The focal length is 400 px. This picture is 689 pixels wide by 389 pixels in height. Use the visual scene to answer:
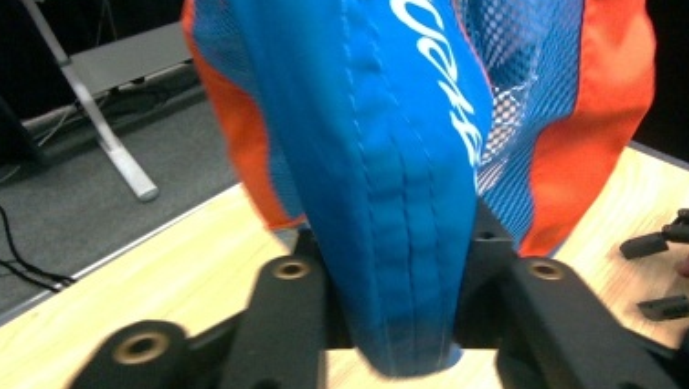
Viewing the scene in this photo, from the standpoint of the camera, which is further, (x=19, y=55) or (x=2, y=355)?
(x=19, y=55)

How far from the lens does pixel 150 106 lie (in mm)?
1814

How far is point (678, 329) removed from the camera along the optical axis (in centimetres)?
35.4

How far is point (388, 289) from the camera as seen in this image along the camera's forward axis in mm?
75

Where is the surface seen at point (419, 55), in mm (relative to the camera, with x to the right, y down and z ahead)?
(14, -27, 76)

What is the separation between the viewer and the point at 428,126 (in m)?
0.064

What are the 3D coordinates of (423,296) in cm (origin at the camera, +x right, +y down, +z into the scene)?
(1.5, 2.0, 7.6)

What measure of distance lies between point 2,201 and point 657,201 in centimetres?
181.3

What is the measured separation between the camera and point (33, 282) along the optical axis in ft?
3.781

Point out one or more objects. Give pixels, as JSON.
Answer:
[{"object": "cap", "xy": [401, 159]}]

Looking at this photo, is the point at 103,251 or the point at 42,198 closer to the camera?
the point at 103,251

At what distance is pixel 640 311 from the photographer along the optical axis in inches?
14.53

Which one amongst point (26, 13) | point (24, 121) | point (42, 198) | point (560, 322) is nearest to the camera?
point (560, 322)

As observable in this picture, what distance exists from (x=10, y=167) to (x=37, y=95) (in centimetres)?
28.7

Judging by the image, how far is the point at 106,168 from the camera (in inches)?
59.07

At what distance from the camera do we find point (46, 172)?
4.917ft

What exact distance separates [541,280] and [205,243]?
44.8cm

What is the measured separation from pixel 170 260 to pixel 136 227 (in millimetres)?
948
